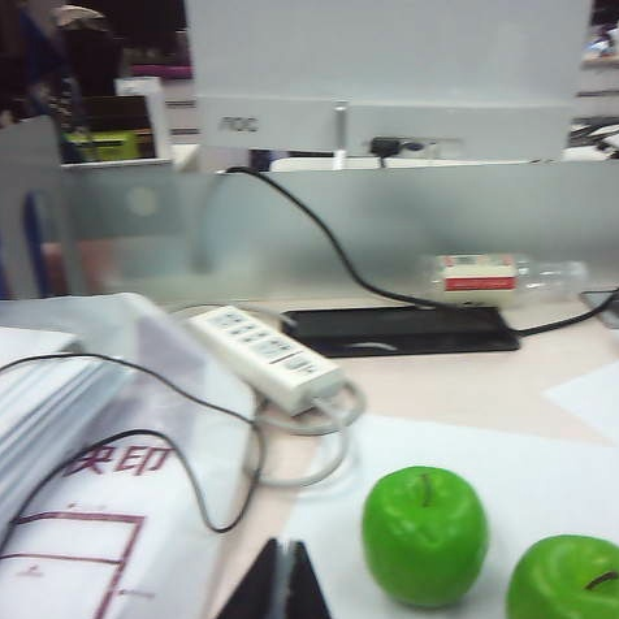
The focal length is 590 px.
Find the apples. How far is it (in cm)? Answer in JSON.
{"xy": [424, 536], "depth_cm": 33.4}
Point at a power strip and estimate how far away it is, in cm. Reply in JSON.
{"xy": [264, 356], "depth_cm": 55.4}
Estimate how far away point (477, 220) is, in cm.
72.6
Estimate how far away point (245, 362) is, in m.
0.555
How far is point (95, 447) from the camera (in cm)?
45.4
